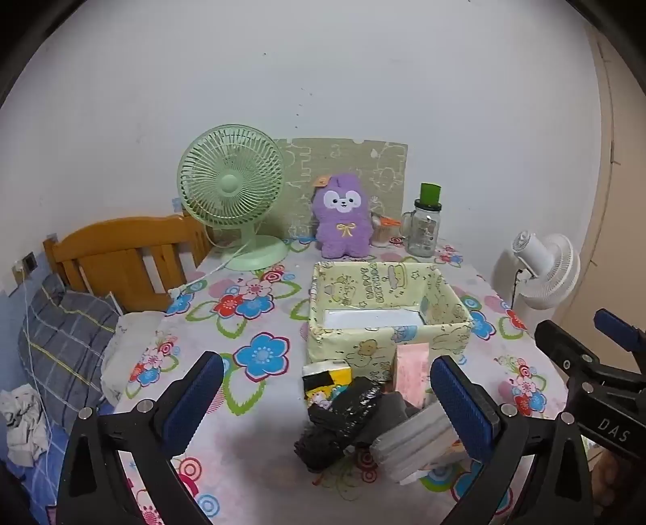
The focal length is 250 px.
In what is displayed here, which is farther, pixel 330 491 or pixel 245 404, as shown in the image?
pixel 245 404

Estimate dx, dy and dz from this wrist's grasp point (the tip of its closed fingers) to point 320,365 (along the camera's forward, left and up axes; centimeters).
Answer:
(11.5, 0.5, -5.1)

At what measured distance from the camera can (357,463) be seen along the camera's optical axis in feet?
0.70

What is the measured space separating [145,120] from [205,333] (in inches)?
25.93

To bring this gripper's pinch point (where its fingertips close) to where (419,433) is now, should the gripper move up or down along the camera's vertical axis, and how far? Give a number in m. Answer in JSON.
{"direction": "down", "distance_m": 0.102}

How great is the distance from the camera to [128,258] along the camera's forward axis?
2.172 ft

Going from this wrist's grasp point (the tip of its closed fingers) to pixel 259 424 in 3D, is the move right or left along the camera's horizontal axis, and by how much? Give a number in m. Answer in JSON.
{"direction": "left", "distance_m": 0.078}

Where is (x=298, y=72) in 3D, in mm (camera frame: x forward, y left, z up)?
(462, 69, 536)

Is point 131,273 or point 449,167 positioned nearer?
point 449,167

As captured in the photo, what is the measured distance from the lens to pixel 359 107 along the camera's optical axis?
20.70 inches

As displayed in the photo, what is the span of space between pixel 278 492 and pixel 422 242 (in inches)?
23.38

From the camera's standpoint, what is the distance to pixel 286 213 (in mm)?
676

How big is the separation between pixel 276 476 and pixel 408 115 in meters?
0.79

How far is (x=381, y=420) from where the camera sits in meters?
0.22

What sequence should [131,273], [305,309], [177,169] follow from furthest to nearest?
[131,273]
[177,169]
[305,309]

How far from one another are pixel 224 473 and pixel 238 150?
487mm

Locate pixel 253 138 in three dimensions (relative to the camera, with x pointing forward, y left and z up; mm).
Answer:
(384, 131, 262)

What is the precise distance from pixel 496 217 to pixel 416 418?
80.2cm

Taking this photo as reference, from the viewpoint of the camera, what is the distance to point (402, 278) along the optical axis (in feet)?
1.26

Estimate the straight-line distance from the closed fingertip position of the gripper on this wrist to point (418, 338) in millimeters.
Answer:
164

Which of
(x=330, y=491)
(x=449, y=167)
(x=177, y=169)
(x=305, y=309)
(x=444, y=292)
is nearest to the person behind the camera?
(x=330, y=491)

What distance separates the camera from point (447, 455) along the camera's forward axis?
0.582ft

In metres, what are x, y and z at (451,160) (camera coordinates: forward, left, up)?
(0.602, -0.374, 0.362)

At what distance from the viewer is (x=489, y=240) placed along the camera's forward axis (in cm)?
74.5

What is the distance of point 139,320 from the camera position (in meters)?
0.51

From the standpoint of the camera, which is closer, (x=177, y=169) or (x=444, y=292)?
(x=444, y=292)

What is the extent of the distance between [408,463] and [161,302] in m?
0.90
